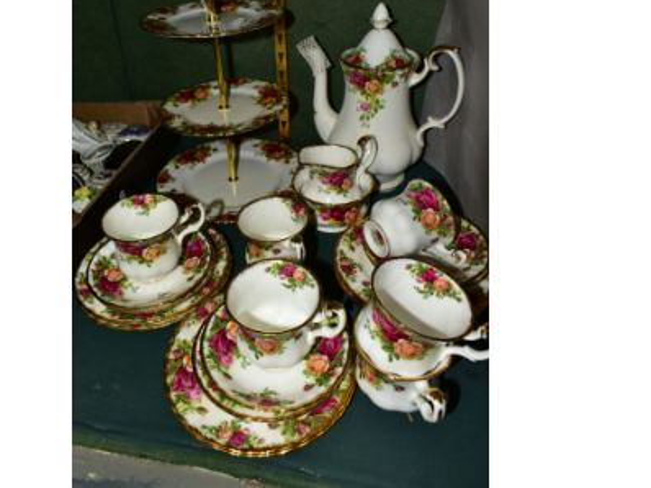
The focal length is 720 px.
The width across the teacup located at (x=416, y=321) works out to 10.0 centimetres.
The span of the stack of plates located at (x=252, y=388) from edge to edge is 16.0 centimetres.
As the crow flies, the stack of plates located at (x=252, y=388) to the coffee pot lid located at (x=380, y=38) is 42.2 centimetres.
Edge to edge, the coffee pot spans 20.6 centimetres.
